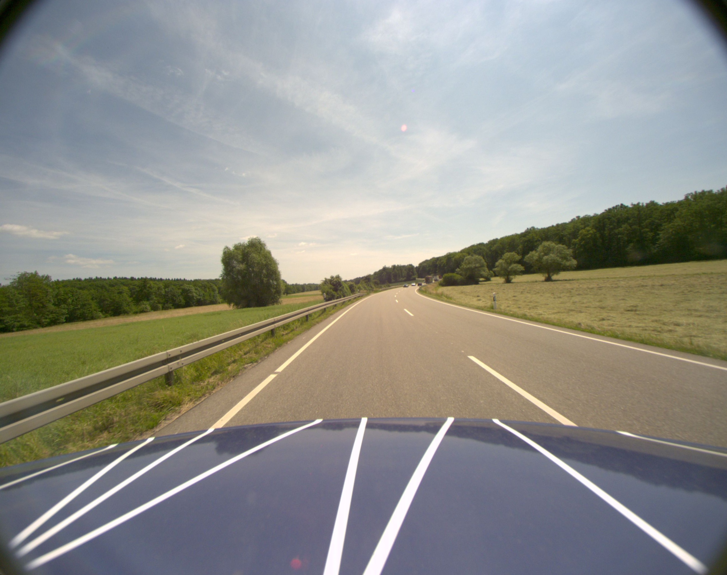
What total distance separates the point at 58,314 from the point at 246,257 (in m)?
72.3

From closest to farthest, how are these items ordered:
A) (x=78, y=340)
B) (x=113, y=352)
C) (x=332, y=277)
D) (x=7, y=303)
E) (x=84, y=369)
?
(x=84, y=369) < (x=113, y=352) < (x=78, y=340) < (x=332, y=277) < (x=7, y=303)

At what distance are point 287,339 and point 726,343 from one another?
15.9 metres

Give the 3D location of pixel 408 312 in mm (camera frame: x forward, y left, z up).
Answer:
(16101, -2755, -1393)

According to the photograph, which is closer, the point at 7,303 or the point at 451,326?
the point at 451,326

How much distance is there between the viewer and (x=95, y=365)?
10.5 m

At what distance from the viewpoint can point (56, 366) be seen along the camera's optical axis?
11.1 meters

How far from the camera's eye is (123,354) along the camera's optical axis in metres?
12.5

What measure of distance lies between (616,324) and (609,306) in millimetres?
8421

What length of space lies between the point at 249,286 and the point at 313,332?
50.6 m

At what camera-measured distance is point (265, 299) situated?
5587 cm

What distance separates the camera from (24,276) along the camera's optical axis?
7162 centimetres

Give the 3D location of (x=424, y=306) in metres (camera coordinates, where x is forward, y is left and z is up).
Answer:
(19.81, -4.65, -1.27)

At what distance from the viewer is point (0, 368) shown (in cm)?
1139

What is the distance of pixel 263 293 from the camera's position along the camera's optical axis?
2182 inches

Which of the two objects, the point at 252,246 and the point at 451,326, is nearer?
the point at 451,326

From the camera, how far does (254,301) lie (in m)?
54.9

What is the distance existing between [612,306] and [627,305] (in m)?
0.88

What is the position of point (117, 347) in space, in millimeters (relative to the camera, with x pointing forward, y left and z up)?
(14915, 14433, -3332)

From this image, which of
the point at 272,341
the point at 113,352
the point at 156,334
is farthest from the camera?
the point at 156,334

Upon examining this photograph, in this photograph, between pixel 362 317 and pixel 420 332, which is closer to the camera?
pixel 420 332

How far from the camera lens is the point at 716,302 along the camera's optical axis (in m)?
18.0

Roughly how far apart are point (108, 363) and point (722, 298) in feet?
135
